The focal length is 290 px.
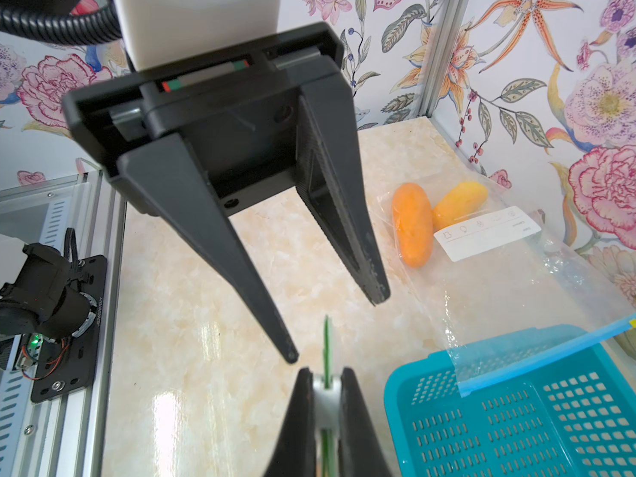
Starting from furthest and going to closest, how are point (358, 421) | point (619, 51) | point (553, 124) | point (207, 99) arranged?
point (553, 124) → point (619, 51) → point (207, 99) → point (358, 421)

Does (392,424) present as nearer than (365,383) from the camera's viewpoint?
Yes

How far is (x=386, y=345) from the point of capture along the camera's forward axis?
0.429 metres

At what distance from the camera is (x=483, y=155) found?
23.35 inches

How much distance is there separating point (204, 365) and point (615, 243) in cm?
61.8

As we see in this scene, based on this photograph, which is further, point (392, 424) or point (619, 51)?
point (619, 51)

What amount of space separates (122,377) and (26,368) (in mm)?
129

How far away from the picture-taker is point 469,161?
642 millimetres

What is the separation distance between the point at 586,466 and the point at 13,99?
0.958 metres

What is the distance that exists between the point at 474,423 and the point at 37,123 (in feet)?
2.721

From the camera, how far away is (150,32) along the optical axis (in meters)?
0.084

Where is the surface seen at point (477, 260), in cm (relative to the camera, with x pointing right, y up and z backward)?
(21.7, -2.7, -37.9)

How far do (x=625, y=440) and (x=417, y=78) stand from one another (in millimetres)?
677

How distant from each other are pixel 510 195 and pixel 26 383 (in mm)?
835

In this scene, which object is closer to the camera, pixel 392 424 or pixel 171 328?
pixel 392 424

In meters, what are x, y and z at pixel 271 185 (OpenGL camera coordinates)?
(-0.022, 0.025, -0.141)

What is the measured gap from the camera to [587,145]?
0.396 m

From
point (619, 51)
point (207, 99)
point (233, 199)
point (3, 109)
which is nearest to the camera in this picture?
point (207, 99)

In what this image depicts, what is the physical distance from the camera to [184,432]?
388mm

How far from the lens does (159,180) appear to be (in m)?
0.087

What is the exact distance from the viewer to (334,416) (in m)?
0.080

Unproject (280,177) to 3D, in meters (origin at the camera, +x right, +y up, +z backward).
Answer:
(-0.018, 0.028, -0.140)

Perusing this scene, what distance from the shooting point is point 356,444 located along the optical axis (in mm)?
66
